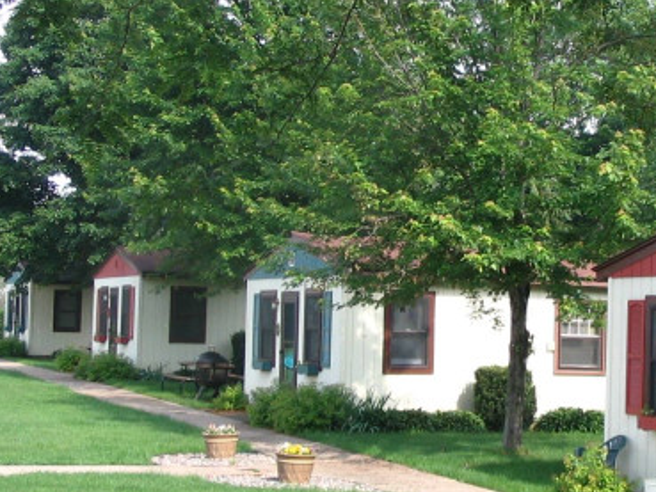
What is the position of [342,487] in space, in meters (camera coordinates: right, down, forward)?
(0.16, 2.59, 13.65)

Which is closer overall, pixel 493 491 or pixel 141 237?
pixel 493 491

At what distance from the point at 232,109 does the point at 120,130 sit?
2073 cm

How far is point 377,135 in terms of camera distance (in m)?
15.8

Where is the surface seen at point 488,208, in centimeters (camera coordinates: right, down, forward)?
(185, -43, 1462)

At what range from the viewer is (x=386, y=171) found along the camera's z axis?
15939mm

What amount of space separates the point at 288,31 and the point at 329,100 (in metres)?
4.15

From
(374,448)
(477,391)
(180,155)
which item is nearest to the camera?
(374,448)

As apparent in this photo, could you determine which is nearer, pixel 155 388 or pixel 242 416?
pixel 242 416

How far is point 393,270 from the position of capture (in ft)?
54.7

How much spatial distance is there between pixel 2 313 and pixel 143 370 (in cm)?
2570

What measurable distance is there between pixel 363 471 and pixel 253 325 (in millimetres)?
9559

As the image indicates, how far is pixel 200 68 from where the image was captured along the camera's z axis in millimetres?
7371

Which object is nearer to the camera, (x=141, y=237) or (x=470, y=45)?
(x=470, y=45)

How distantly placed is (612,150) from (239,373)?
14.7 m

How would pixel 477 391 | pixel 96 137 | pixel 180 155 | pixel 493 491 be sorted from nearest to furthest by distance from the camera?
pixel 96 137 < pixel 493 491 < pixel 477 391 < pixel 180 155

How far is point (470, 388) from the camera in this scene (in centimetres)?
2128

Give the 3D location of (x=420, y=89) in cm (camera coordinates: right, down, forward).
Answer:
(113, -192, 1553)

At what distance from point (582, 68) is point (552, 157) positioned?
5.34ft

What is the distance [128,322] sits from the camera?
33.5m

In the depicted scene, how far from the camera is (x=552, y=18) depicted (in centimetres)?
1435

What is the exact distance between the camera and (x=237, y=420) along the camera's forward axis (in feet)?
74.2

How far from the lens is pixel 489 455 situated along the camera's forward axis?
1683cm
